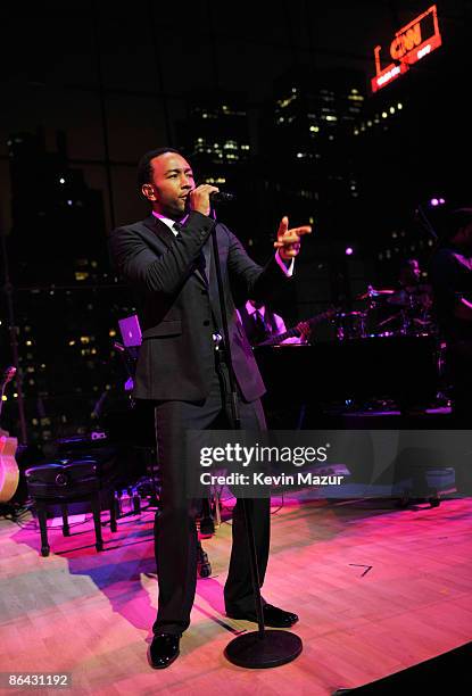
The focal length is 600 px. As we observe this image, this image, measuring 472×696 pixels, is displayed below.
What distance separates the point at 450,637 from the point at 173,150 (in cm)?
205

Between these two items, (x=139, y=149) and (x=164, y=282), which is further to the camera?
(x=139, y=149)

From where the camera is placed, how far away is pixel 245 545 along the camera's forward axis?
7.80 feet

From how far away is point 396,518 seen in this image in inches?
159

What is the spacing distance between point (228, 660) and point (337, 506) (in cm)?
255

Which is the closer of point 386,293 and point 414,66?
point 386,293

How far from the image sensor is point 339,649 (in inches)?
84.2

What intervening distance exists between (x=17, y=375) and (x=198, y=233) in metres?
6.23

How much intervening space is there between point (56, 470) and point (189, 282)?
99.6 inches

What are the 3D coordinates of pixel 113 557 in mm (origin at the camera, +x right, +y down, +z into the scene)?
(-797, 1362, 3914)

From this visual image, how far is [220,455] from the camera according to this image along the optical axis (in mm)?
2266

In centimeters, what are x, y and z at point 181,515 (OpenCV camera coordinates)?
(-20, 61, 220)

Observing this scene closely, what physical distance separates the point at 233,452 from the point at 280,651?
71 centimetres

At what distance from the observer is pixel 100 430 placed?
698 cm

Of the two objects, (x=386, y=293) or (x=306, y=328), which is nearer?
(x=306, y=328)

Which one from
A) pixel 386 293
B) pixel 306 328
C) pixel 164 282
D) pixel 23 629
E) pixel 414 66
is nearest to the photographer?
pixel 164 282

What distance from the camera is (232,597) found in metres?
2.49

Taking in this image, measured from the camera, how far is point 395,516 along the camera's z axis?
13.4ft

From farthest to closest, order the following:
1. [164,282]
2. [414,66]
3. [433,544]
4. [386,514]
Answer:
[414,66] → [386,514] → [433,544] → [164,282]

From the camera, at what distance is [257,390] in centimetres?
233

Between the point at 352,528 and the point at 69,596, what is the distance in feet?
5.88

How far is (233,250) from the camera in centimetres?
249

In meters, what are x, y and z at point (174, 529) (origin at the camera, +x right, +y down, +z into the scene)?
(-0.22, 0.66, 2.19)
